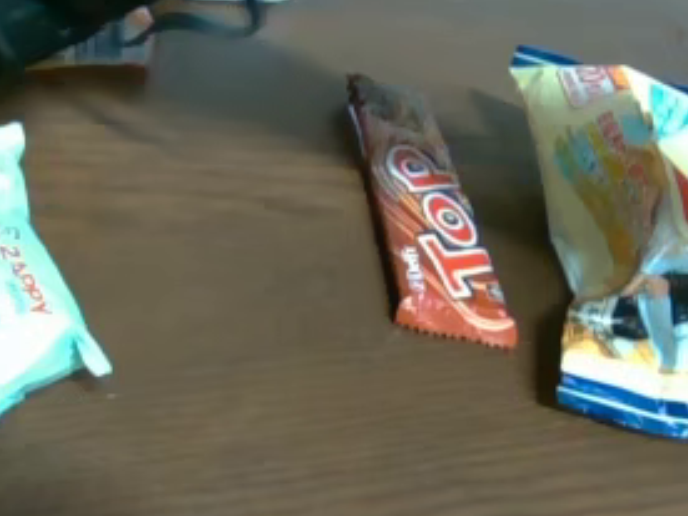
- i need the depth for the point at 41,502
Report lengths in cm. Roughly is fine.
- 23cm
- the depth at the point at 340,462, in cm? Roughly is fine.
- 28cm
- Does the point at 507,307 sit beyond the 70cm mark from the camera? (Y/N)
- N
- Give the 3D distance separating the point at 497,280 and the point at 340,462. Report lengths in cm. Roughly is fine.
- 12cm
